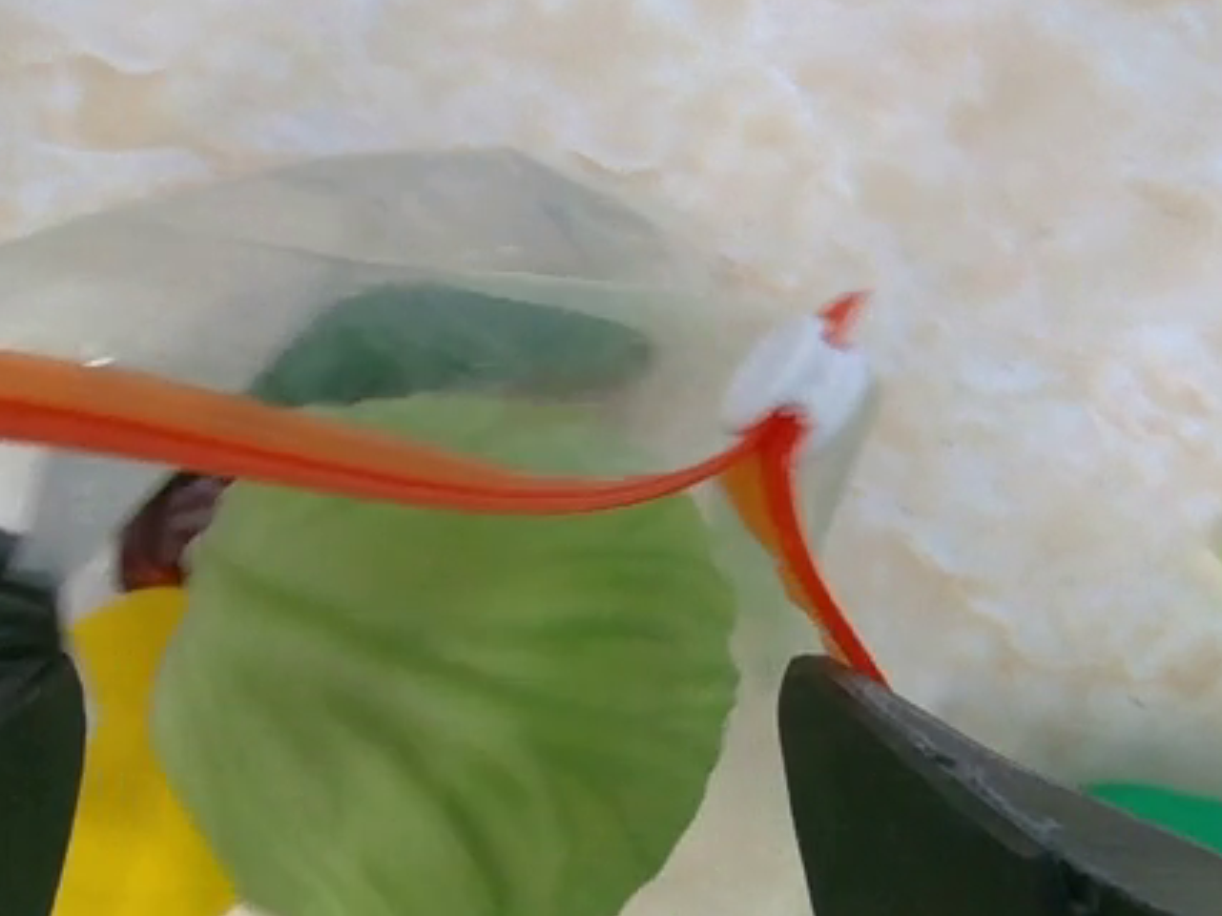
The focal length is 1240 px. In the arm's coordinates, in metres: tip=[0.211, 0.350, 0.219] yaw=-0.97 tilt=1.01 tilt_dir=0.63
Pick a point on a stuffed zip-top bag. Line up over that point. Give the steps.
Stuffed zip-top bag: at (467, 777)
Going straight down, the gripper lands at: (443, 678)
Offset right in the picture ≈ 0.004 m
Offset up in the picture ≈ -0.014 m
Picture right, in the arm's axes = (cos(yaw), sin(yaw)) = (cos(-0.97), sin(-0.97)) = (0.565, -0.825)
Picture up, in the arm's axes = (-sin(yaw), cos(yaw)) = (0.825, 0.565)
Move = offset right · picture right + offset up · picture up = 0.004 · (0.565, -0.825) + (-0.014) · (0.825, 0.565) = (-0.009, -0.011) m
New position = tip + move = (0.211, 0.350) + (-0.009, -0.011) = (0.202, 0.339) m
Length of the move = √((-0.009)² + (-0.011)²) = 0.014 m
Lined up before the move (within 0.02 m)? 0.014 < 0.02, so yes
